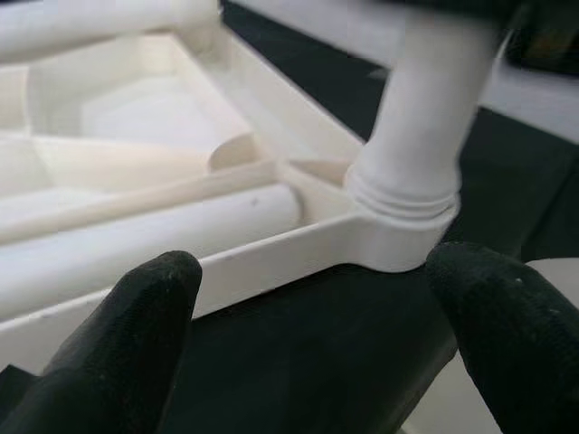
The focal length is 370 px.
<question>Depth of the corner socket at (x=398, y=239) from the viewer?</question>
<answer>About 0.162 m</answer>
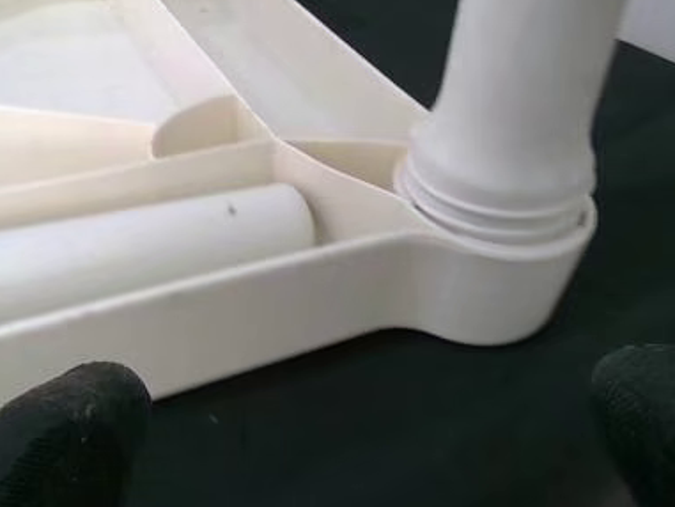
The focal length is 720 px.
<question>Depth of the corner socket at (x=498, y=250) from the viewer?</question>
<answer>About 0.181 m</answer>
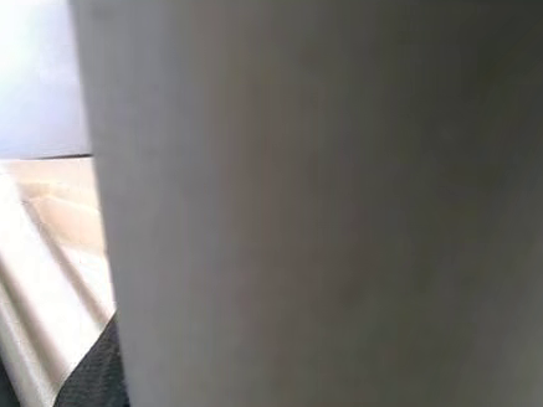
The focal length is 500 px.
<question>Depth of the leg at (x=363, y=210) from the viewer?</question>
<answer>About 0.044 m</answer>
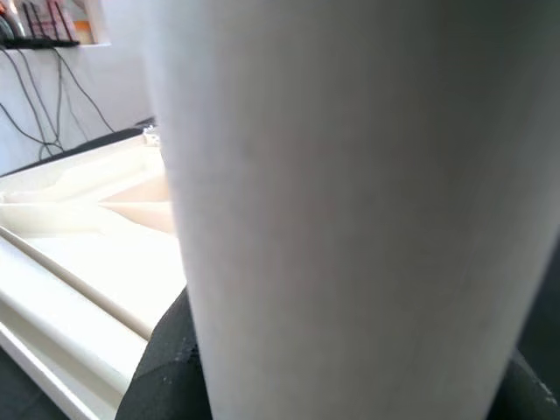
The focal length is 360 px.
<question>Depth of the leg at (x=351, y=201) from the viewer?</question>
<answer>About 0.047 m</answer>
